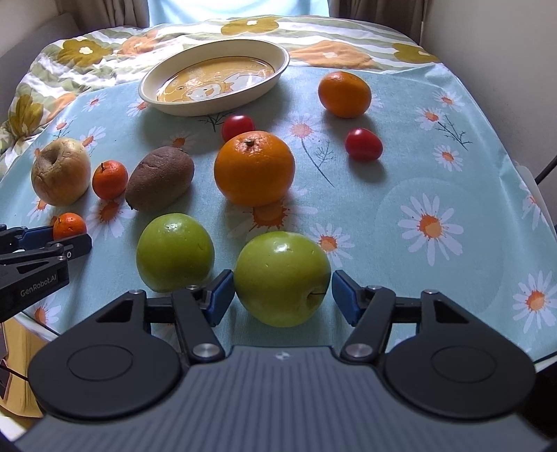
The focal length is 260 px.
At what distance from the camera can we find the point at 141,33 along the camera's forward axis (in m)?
1.016

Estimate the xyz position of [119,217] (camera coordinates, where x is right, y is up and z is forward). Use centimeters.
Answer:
(-14.7, -0.3, 20.4)

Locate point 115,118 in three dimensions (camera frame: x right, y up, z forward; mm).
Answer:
(-235, 135, 296)

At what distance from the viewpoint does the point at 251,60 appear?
338 millimetres

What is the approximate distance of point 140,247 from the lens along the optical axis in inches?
5.57

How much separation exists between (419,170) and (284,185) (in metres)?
0.138

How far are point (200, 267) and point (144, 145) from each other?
0.188 meters

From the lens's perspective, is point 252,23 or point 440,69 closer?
point 440,69

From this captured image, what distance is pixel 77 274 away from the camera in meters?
0.172

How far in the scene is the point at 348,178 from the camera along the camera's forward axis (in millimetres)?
218

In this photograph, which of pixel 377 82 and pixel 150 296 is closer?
pixel 150 296

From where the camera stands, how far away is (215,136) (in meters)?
0.254

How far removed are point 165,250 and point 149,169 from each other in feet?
0.278

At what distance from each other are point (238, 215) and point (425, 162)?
7.36 inches

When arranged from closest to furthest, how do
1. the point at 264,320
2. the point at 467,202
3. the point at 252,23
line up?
the point at 264,320
the point at 467,202
the point at 252,23

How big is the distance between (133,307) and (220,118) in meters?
0.241

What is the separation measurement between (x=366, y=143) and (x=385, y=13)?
1.416m

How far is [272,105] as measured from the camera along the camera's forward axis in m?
0.281

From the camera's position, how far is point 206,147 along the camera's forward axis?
246 mm

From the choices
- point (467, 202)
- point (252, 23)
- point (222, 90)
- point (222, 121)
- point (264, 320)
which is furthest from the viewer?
point (252, 23)

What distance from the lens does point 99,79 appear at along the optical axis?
0.794 m

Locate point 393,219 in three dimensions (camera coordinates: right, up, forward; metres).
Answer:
(0.090, -0.005, 0.194)

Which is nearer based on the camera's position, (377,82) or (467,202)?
(467,202)
